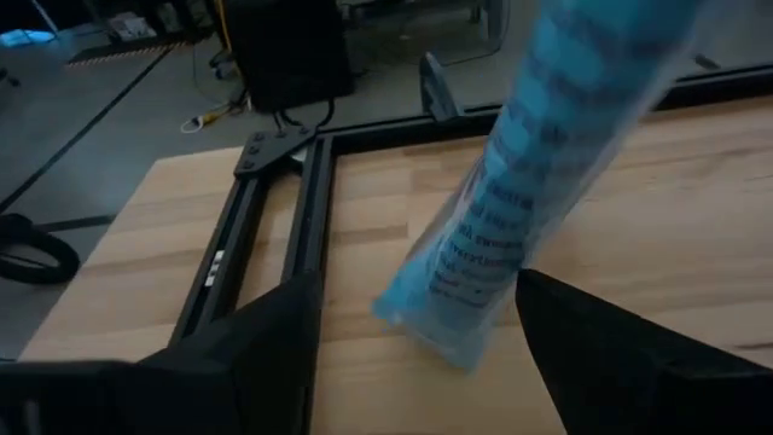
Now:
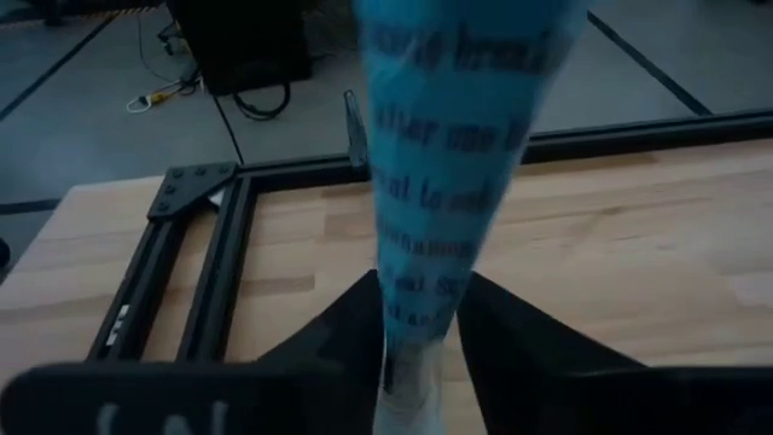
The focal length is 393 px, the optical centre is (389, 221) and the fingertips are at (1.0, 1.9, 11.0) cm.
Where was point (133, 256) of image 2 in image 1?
[222, 211]
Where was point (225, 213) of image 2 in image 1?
[310, 169]
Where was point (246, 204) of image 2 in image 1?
[330, 161]
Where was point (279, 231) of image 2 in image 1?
[364, 187]
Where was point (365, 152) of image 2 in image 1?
[452, 106]
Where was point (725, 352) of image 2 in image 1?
out of view
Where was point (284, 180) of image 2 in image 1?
[365, 140]
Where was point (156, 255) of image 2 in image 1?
[245, 208]
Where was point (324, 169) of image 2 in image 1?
[406, 127]
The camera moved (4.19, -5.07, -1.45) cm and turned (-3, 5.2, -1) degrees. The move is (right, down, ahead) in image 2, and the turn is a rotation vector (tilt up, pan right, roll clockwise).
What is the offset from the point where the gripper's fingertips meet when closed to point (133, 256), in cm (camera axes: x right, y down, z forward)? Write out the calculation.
Same point in image 1: (222, 211)
Lens distortion: small
Corrected for the turn = (222, 211) rotated by (3, -5.2, 1) degrees = (178, 186)
Shift in y = 186 - 256 = -70 px
Pixels from centre = 186 - 221 = -35 px
Depth = (focal length * move down - pixels from centre * move ahead) / shift = (393 * (-5.07) - (-35) * (-1.45)) / (-70) = (-1992.51 - 50.75) / (-70) = -2043.26 / (-70) = 29.2 cm
Right of the camera ~ -19.3 cm
Down from the camera ~ 2.7 cm
Offset = (right, down, depth) - fingertips = (-19.3, 2.7, 29.2) - (1.0, 1.9, 11.0) = (-20.3, 0.8, 18.2) cm
Would closing now pinch that exact spot? no
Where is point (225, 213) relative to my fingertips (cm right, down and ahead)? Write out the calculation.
Same point in image 1: (310, 169)
Lens distortion: small
Corrected for the turn = (310, 169) rotated by (3, -5.2, 1) degrees = (272, 145)
Shift in y = 145 - 213 = -68 px
Pixels from centre = 145 - 221 = -76 px
Depth = (focal length * move down - pixels from centre * move ahead) / shift = (393 * (-5.07) - (-76) * (-1.45)) / (-68) = (-1992.51 - 110.2) / (-68) = -2102.71 / (-68) = 30.9 cm
Right of the camera = (x - centre x) * depth / focal length = (225 - 389) * 30.9 / 393 = -12.9 cm
Down from the camera = (y - centre y) * depth / focal length = (213 - 221) * 30.9 / 393 = -0.6 cm
Offset = (right, down, depth) - fingertips = (-12.9, -0.6, 30.9) - (1.0, 1.9, 11.0) = (-13.9, -2.5, 19.9) cm
Would closing now pinch that exact spot? no
